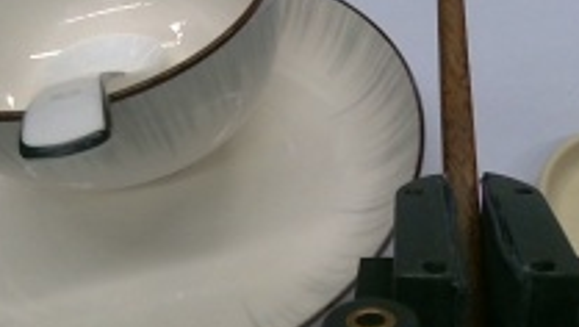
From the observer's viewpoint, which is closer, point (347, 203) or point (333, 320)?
point (333, 320)

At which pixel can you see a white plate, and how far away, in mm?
[162, 275], 203 mm

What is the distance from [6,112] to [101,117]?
0.038 m

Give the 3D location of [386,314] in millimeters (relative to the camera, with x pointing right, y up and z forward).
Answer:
(12, -18, 71)

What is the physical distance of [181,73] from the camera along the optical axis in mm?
164

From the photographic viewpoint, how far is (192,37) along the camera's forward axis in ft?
0.781

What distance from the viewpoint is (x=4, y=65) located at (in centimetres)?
22.5

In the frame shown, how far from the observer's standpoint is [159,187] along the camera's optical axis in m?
0.225

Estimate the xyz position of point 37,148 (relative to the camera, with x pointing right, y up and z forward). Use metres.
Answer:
(-0.048, 0.003, 0.129)

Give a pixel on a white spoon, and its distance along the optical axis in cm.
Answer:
(70, 115), 13.6 cm

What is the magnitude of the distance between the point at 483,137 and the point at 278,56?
88 mm

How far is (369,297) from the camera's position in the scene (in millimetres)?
75

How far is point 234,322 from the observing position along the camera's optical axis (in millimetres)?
186

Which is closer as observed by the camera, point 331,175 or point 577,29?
point 331,175

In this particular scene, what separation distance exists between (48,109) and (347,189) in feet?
0.335

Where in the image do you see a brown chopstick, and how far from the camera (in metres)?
[450,26], 0.112 metres

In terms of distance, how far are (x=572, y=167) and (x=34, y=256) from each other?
7.38 inches

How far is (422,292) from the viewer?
0.075 metres

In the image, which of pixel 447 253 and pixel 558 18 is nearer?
pixel 447 253

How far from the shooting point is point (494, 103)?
0.779 ft
